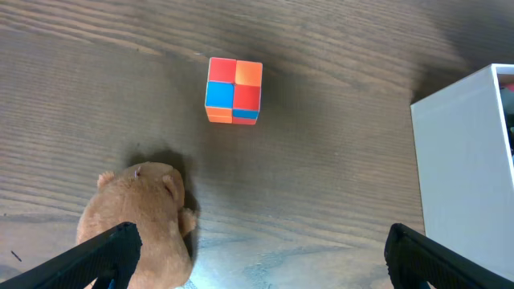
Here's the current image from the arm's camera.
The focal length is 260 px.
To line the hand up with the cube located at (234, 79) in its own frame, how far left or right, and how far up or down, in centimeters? left by 2 centimeters and up by 2 centimeters
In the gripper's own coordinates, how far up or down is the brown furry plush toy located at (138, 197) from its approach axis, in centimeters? down by 5 centimeters
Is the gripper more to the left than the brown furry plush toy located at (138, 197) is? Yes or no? no
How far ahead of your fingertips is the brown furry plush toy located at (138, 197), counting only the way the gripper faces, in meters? 0.08 meters
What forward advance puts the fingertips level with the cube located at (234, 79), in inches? 7 inches
